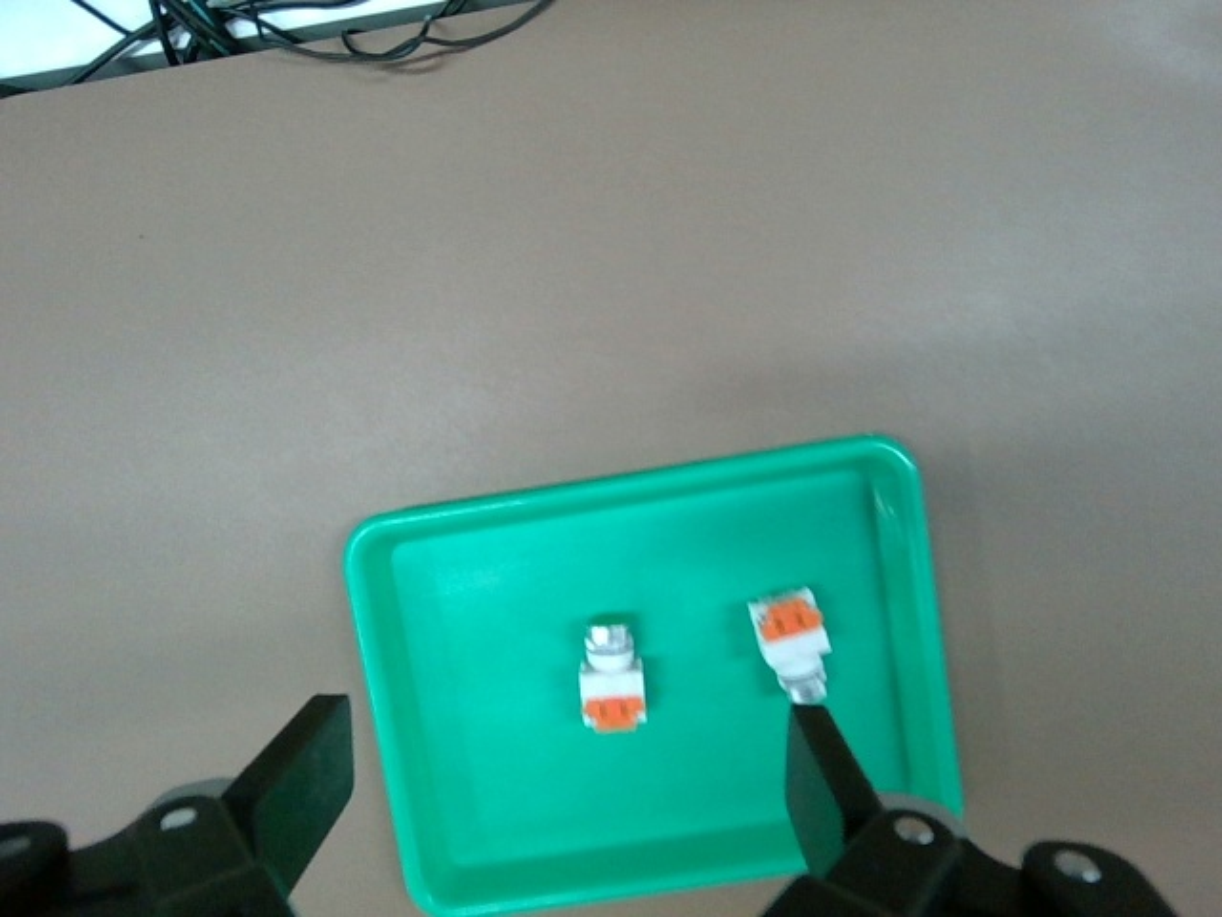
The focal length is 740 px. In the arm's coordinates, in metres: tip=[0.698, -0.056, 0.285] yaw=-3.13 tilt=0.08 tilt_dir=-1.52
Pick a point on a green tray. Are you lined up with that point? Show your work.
Green tray: at (524, 810)
Where the gripper would land: (602, 563)
Error right in the image: about -0.052 m
Error up in the image: about -0.155 m
Image right, in the arm's axes = (cos(yaw), sin(yaw)) = (cos(-3.13), sin(-3.13)) = (-1.000, -0.012)
Image up, in the arm's axes = (-sin(yaw), cos(yaw)) = (0.012, -1.000)
Move = error right * image right + error up * image up = -0.052 * (-1.000, -0.012) + (-0.155) * (0.012, -1.000) = (0.050, 0.156) m
Goal = tip + move = (0.698, -0.056) + (0.050, 0.156) = (0.748, 0.100) m
Distance to move = sqrt(0.050^2 + 0.156^2) = 0.164 m
Lined up (within 0.02 m)? 0.164 >= 0.02, so no
